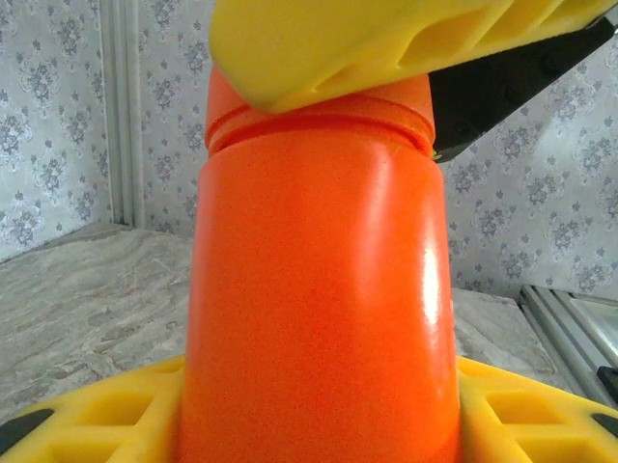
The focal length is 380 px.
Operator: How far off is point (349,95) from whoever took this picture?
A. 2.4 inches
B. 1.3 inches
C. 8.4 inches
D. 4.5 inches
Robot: A
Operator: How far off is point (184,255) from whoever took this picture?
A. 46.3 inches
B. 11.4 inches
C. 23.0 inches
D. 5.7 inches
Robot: C
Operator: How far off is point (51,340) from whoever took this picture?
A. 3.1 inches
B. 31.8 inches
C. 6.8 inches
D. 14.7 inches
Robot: D
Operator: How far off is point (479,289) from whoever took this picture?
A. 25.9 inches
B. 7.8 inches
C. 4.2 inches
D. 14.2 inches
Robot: A
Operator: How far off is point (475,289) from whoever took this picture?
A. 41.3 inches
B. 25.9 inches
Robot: B
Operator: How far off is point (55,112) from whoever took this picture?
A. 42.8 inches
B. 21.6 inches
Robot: B
